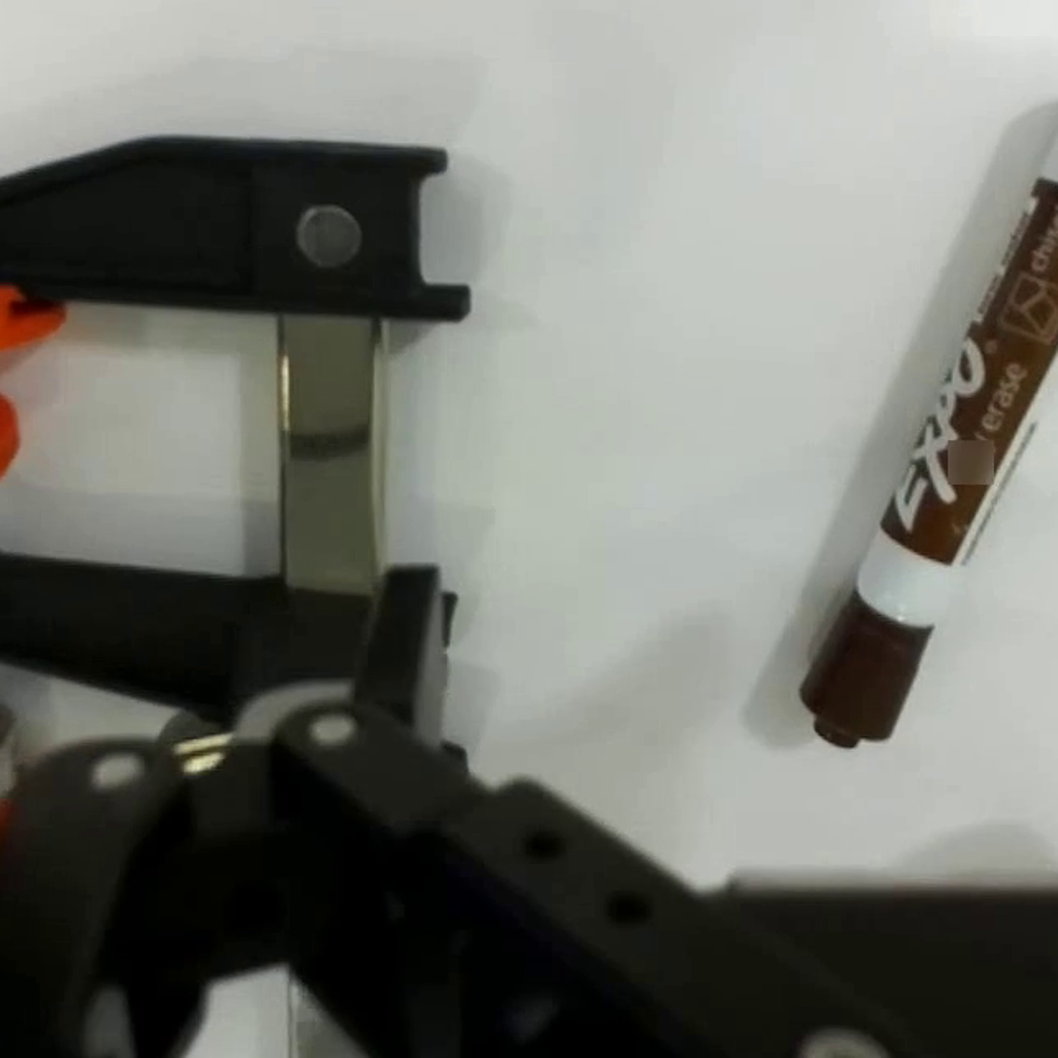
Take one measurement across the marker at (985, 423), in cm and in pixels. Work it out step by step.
Actual size ≈ 1.6 cm
Edges: (935, 398), (1027, 444)
Size in the image = √((1027 - 935)² + (444 - 398)²) = 103 px
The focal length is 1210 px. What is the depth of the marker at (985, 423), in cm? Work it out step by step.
Distance from the camera = focal length × actual size / size in the image = 1210 × 1.6 / 103 = 18.8 cm
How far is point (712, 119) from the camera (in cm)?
19.4
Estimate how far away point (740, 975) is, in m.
0.07
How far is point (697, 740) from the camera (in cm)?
23.1
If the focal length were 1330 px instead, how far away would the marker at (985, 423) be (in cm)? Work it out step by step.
Distance from the camera = focal length × actual size / size in the image = 1330 × 1.6 / 103 = 20.7 cm
